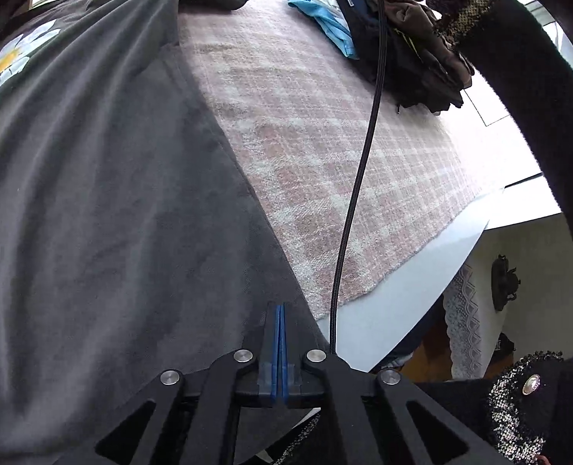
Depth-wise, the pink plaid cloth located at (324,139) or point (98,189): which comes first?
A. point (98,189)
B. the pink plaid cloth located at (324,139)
A
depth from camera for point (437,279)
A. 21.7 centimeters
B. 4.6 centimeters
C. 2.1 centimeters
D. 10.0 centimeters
A
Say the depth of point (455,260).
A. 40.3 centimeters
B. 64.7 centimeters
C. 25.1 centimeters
C
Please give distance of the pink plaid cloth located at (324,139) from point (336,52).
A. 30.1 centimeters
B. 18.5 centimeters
B
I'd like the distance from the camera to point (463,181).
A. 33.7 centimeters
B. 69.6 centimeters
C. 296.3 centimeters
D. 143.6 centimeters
A
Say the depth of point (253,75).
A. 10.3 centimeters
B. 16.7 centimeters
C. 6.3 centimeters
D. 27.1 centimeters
B
